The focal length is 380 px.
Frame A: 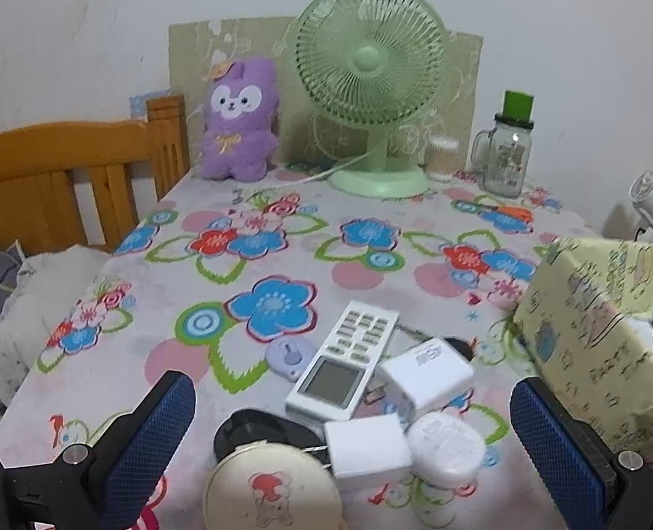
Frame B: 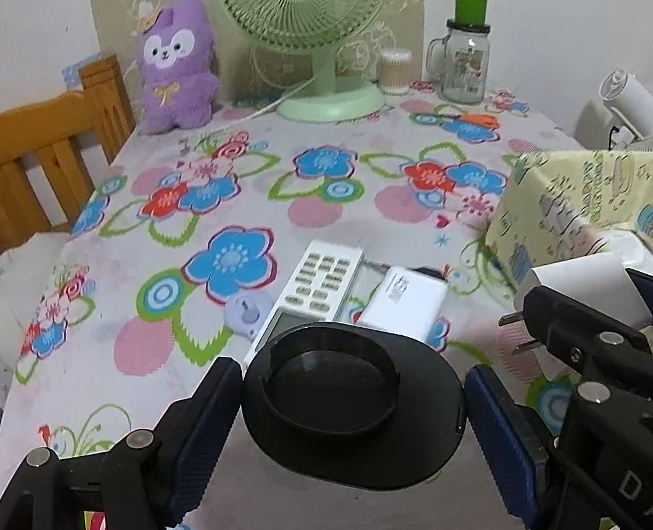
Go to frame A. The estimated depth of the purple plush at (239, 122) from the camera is 58 centimeters.
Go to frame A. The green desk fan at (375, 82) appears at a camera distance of 45 centimeters.
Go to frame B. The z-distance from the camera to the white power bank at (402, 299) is 25 centimeters.
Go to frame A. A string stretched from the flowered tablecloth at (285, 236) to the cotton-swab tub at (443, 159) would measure 35 centimeters.
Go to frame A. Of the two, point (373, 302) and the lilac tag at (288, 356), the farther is point (373, 302).
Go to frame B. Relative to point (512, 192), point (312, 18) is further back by 14 centimeters.
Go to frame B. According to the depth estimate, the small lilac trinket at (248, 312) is 27 centimeters from the camera.
